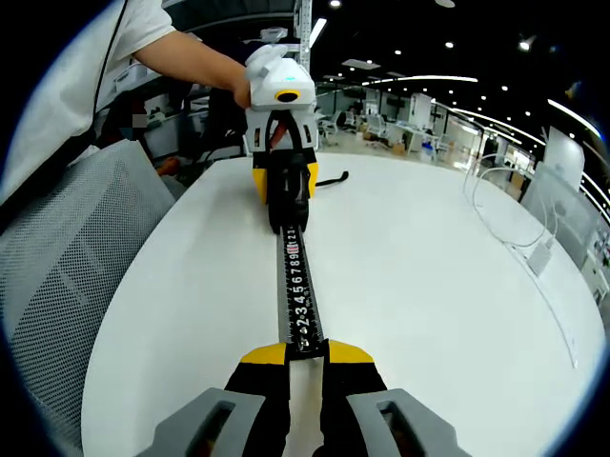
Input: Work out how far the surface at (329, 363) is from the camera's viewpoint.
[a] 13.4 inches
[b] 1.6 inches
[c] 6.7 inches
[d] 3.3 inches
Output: [d] 3.3 inches
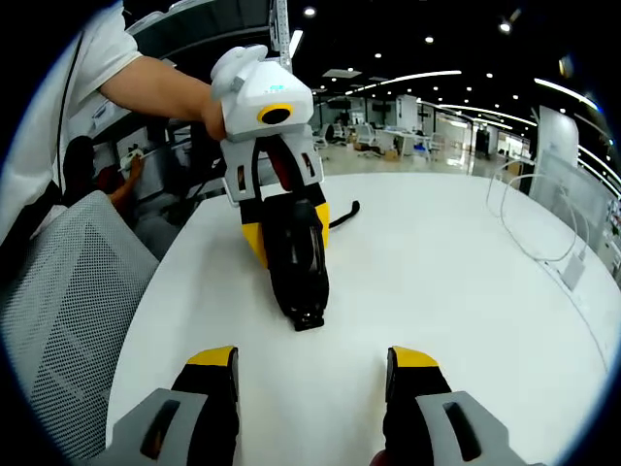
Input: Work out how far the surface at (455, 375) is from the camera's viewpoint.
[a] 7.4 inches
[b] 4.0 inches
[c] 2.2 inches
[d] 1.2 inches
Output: [b] 4.0 inches
